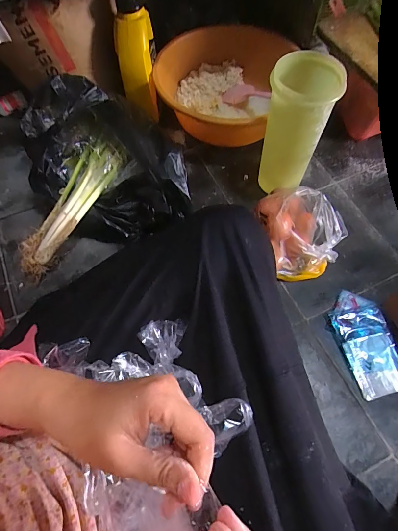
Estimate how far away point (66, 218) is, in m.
0.500
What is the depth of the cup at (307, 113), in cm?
53.1
